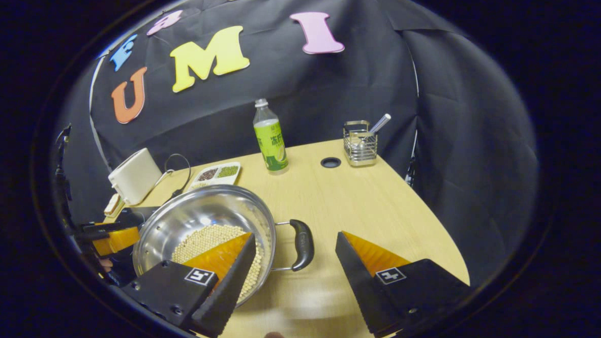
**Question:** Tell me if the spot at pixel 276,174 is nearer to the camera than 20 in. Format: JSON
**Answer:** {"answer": true}

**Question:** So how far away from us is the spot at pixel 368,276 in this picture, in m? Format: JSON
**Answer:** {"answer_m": 0.072}

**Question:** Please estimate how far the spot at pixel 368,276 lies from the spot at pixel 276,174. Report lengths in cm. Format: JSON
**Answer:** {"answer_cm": 37.9}

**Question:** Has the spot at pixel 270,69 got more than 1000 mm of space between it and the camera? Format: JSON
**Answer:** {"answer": false}

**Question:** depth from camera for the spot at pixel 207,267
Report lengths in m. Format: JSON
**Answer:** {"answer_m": 0.075}

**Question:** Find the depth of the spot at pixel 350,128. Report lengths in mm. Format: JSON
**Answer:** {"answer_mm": 427}

